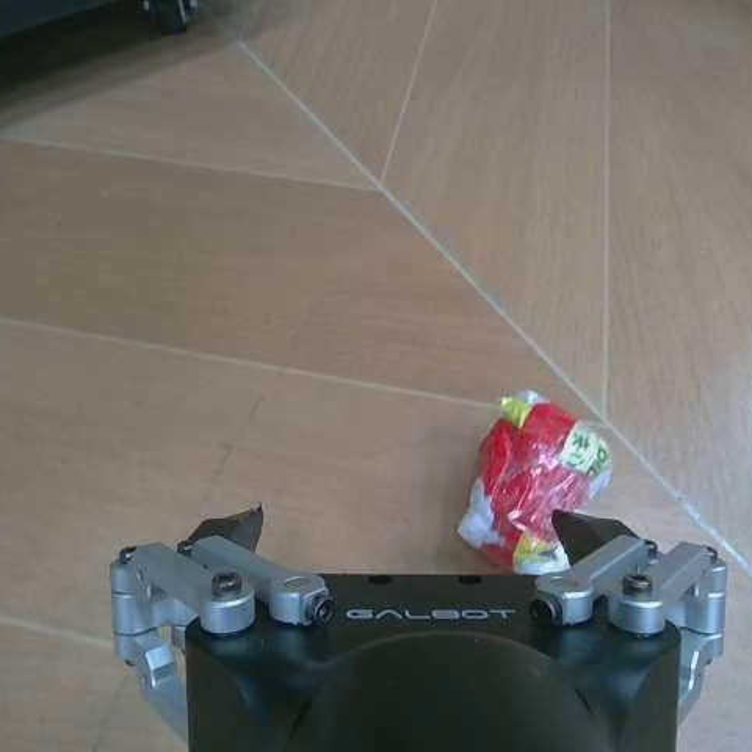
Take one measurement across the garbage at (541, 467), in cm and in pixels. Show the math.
Physical size ≈ 6.5 cm
Edge pixels: (493, 559), (569, 415)
Size in the image = √((569 − 493)² + (559 − 415)²) = 163 px
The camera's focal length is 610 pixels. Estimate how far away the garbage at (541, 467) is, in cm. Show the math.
Depth = focal length × physical size / size in the image = 610 × 6.5 / 163 = 24.3 cm
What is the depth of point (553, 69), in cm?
45.0
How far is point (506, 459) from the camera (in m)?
0.24
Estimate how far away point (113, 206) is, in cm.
37.2
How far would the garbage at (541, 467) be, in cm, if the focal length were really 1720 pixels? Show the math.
Depth = focal length × physical size / size in the image = 1720 × 6.5 / 163 = 68.6 cm
